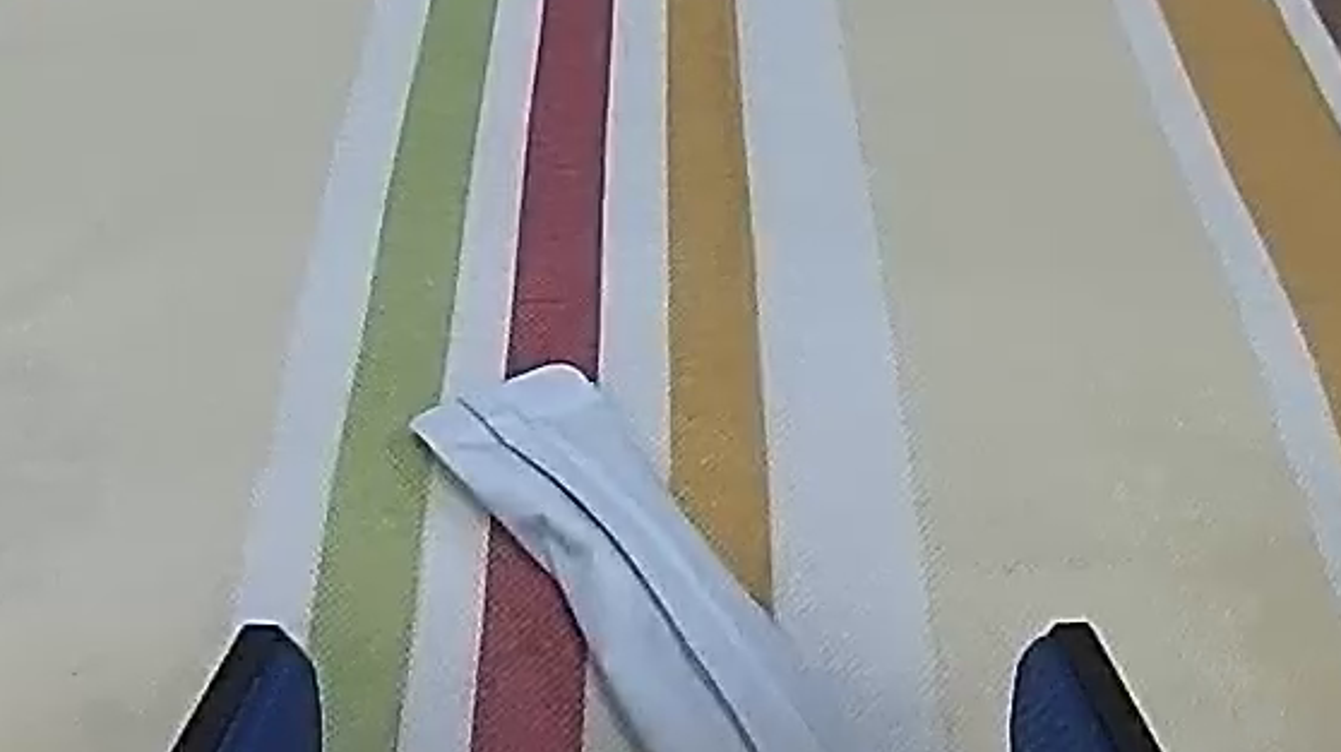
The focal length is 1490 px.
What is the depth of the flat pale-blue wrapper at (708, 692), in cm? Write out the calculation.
Real span: about 2.0 cm
Edge pixels: (635, 743), (789, 637)
Apparent span = sqrt((789 - 635)^2 + (743 - 637)^2) = 187 px
Depth = focal length * real span / apparent span = 1490 * 2.0 / 187 = 15.9 cm
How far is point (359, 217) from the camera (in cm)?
21.4
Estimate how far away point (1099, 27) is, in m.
0.25
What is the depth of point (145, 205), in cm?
21.8
